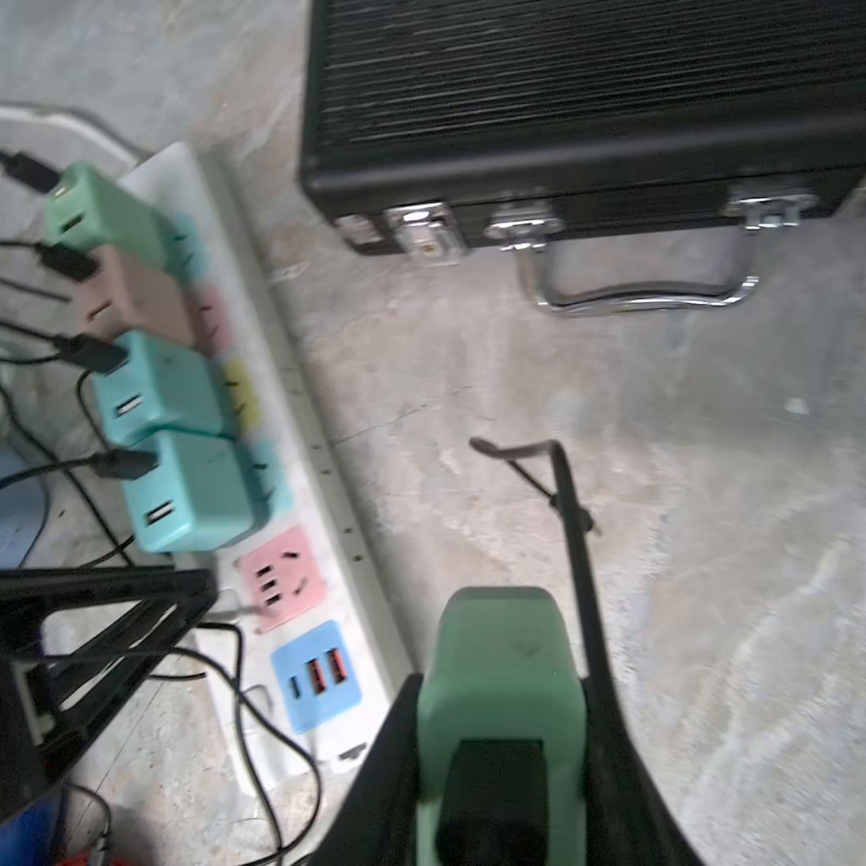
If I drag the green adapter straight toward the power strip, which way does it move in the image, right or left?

Left

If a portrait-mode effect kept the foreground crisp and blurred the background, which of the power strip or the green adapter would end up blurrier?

The power strip

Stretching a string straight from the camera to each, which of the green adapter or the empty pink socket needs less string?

The green adapter

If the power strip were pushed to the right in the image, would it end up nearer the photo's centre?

Yes

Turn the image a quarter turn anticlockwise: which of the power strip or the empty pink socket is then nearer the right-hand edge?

The empty pink socket

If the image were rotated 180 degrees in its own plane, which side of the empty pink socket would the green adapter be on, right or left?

Left

